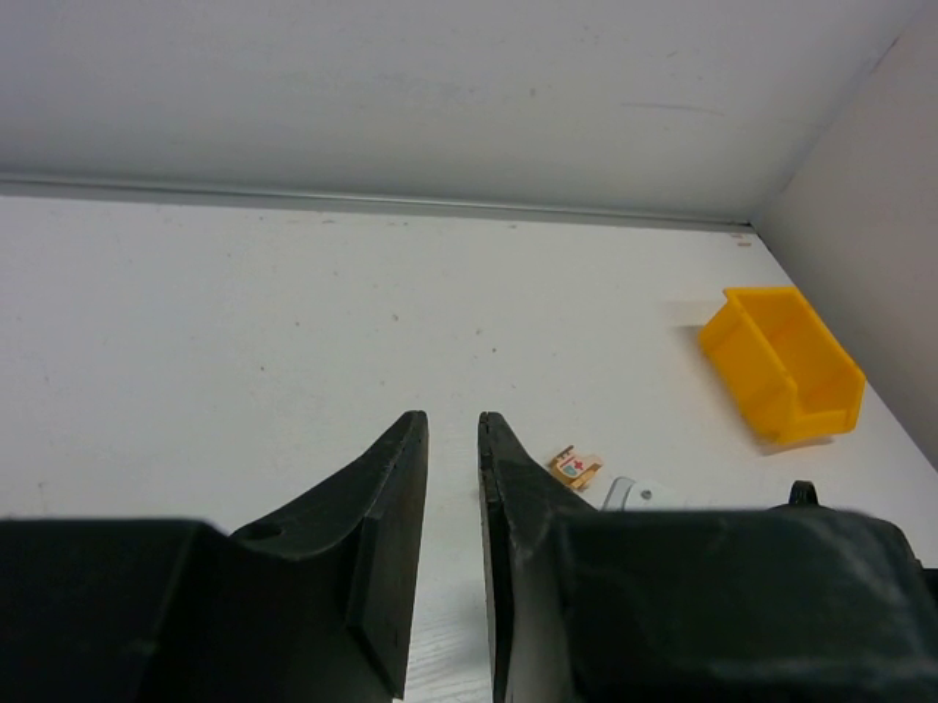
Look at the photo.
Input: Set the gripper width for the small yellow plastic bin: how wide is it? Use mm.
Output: approx. 182 mm
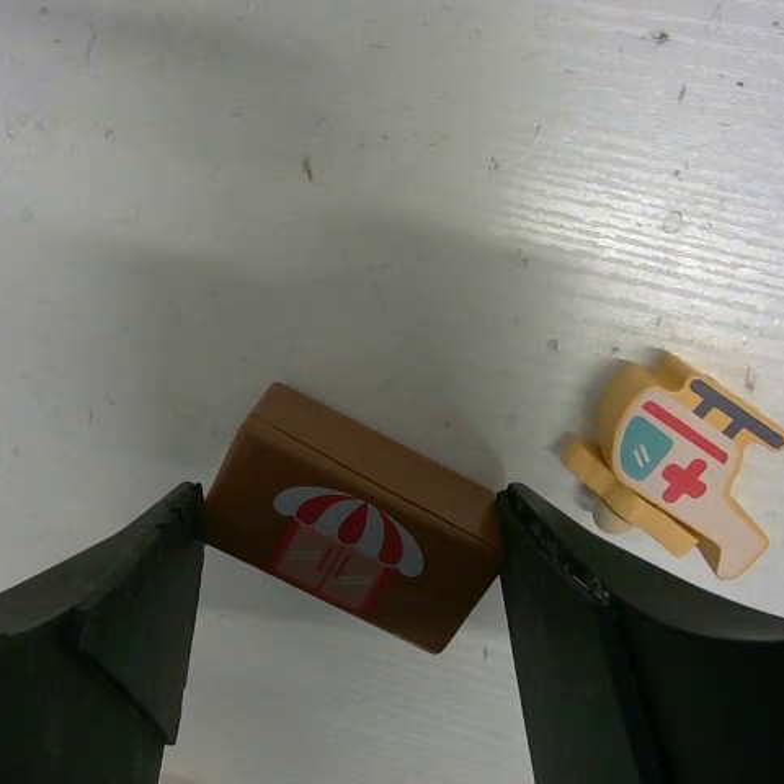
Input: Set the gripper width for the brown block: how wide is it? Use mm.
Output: approx. 37 mm
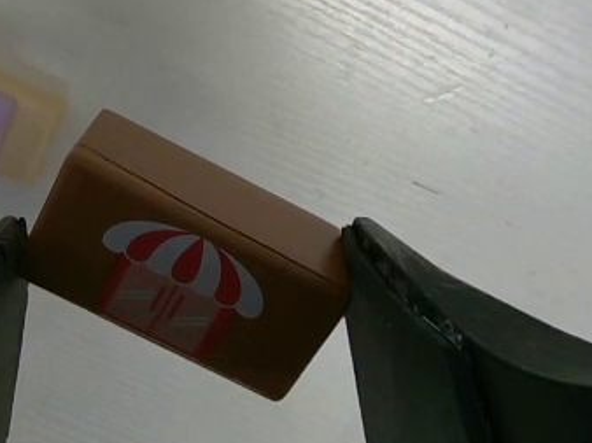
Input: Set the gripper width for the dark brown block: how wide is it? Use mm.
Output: approx. 36 mm
